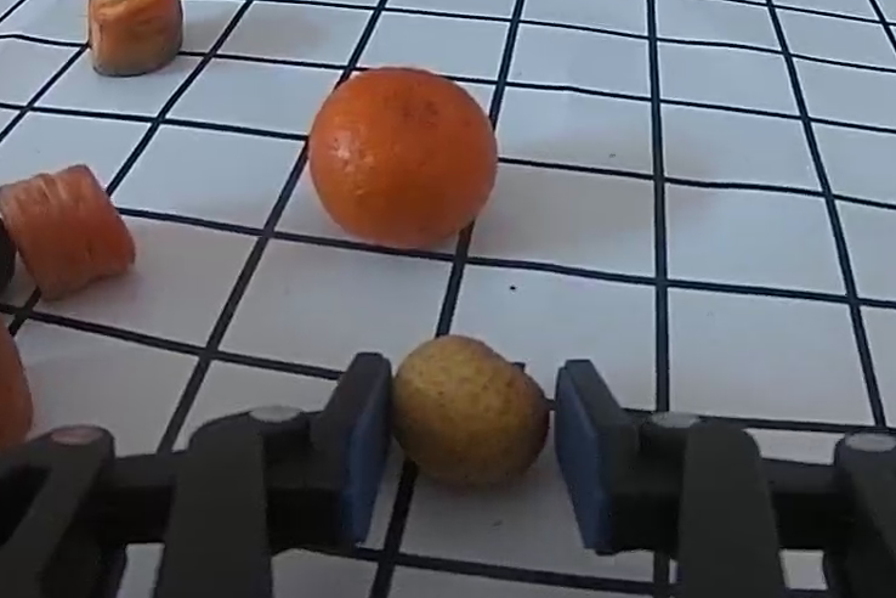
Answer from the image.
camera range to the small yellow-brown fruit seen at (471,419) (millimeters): 134
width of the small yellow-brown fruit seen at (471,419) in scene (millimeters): 26
